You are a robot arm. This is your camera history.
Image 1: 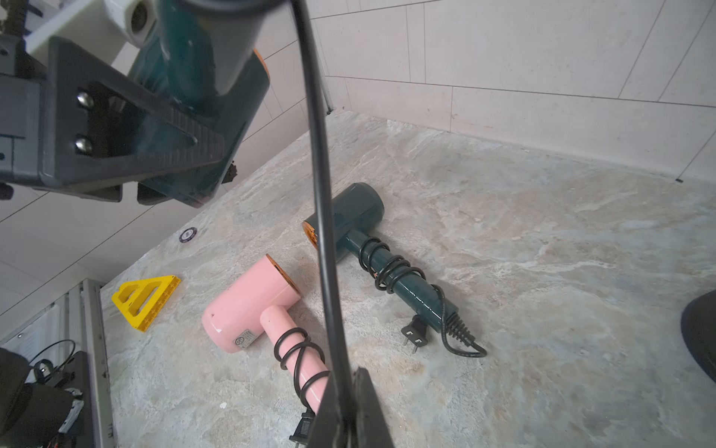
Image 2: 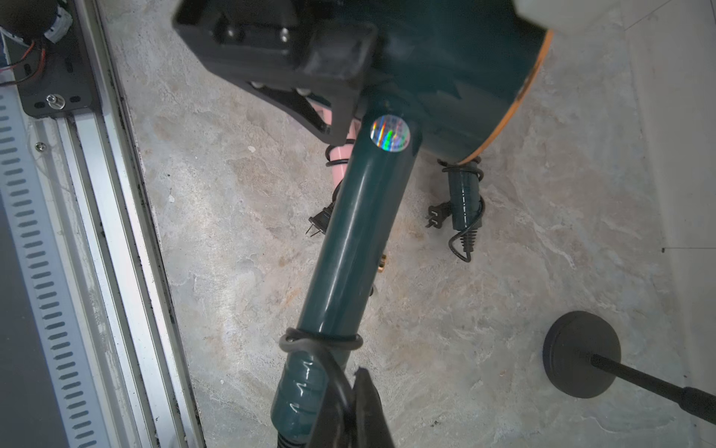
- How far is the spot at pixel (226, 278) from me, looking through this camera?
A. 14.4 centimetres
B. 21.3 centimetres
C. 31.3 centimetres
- C
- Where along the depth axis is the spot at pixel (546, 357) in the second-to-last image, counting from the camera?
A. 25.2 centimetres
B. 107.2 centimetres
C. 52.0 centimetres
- A
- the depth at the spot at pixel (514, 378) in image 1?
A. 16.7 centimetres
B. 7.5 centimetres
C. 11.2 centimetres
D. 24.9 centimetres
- D
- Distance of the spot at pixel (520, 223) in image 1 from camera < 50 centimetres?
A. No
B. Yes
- B
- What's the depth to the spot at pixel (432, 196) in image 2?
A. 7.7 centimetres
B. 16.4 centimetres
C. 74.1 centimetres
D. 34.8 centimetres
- D
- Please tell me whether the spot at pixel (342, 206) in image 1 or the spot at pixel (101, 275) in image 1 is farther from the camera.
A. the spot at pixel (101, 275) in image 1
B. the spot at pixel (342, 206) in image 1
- A
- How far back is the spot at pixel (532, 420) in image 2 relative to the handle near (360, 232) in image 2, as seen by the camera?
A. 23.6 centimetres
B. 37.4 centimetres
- A
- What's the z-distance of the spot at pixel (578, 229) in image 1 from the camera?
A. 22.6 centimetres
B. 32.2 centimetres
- B
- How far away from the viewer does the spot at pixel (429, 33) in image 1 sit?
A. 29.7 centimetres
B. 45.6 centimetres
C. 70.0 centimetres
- B
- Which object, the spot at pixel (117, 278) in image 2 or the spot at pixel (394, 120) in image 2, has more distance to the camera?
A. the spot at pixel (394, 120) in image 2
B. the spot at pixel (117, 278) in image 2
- B
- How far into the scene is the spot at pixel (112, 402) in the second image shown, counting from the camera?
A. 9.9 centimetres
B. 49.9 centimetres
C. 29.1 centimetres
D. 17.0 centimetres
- C
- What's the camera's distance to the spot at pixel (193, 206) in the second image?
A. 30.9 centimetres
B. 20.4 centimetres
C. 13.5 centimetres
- A
